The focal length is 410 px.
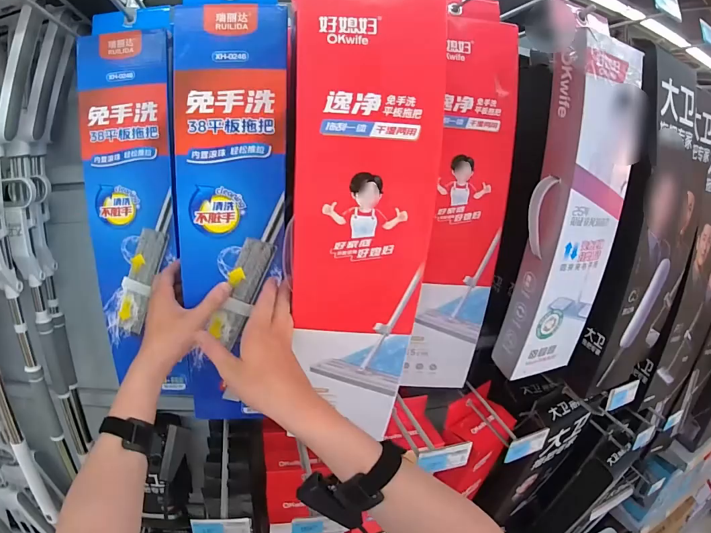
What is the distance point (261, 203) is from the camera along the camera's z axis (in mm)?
459

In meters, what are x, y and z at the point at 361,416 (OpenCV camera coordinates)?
(0.024, 0.331, 0.875)

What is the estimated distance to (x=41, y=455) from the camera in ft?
2.322

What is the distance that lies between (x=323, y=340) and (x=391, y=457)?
0.182 m

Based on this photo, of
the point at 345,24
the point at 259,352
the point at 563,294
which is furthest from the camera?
the point at 563,294

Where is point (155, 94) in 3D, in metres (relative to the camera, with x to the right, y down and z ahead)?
(-0.246, -0.220, 0.444)

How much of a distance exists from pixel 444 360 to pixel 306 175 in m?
0.421

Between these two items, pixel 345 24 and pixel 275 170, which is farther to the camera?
pixel 275 170

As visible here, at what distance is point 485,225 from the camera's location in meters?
0.569

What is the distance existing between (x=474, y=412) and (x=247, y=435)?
46.7cm

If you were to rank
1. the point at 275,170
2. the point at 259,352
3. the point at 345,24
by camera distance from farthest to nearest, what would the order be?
1. the point at 275,170
2. the point at 259,352
3. the point at 345,24

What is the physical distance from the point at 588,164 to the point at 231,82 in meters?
0.431

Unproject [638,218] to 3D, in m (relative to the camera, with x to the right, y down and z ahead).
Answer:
(0.439, -0.061, 0.518)

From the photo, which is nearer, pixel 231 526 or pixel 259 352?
pixel 259 352

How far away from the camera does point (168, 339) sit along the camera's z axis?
0.422 m

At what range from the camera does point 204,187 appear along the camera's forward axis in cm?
43.4

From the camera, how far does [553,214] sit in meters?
0.481

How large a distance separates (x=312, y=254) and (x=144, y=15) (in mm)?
423

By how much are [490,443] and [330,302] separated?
524 mm

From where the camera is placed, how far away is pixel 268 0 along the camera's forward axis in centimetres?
42.7

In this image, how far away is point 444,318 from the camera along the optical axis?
63.6 centimetres

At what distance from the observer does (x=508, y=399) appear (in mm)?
838
